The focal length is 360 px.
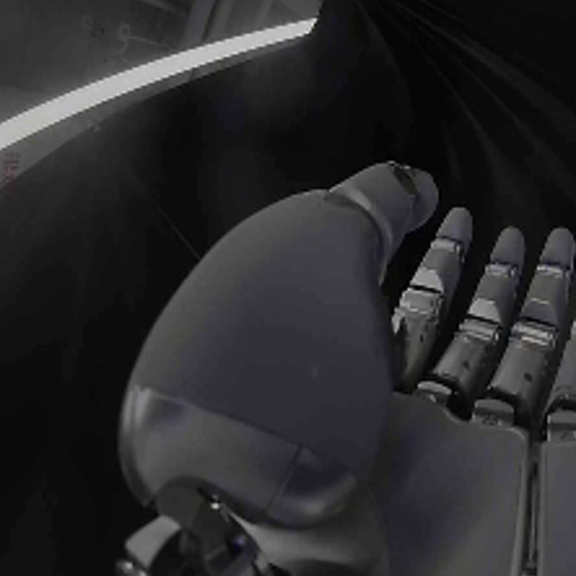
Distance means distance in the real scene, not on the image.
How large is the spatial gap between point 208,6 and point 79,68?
1029mm

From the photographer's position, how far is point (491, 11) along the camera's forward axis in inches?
36.11

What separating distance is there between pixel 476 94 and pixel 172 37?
7.659 feet

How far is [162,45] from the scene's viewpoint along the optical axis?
7.709ft

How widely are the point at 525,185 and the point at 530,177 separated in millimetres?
34

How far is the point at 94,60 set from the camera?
7.014 feet

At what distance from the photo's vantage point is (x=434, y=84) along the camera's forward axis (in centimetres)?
95.0

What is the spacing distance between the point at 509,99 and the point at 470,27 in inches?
11.07

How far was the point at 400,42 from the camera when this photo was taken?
102.7 cm

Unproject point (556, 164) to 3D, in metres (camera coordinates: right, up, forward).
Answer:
(0.766, 0.250, 0.799)

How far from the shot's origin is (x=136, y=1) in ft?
6.730

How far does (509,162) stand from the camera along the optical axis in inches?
32.47

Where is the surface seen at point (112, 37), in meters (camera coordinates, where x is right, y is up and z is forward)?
(-1.307, 1.332, 2.113)

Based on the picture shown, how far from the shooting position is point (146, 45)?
2316mm

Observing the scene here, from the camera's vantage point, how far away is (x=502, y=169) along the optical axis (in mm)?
822

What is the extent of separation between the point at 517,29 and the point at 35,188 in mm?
1452

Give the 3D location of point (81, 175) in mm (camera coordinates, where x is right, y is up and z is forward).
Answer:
(-490, 185, 750)
